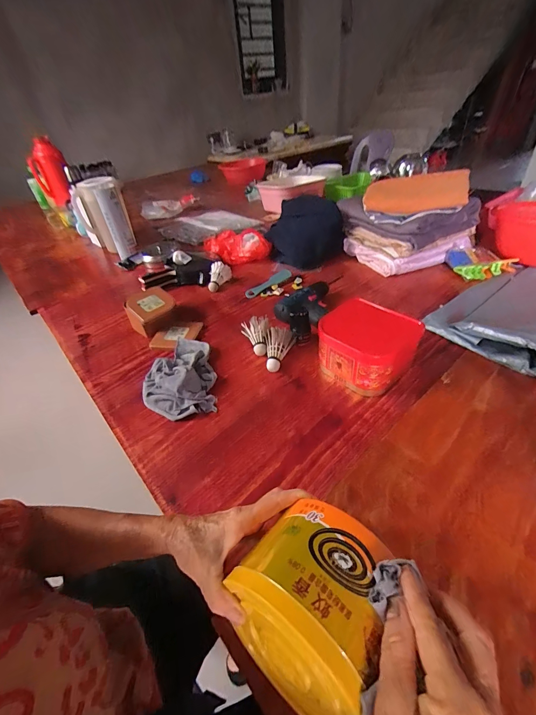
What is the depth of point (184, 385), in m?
0.581
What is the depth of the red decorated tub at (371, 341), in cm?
56.5
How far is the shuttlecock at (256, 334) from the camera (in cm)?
65.5
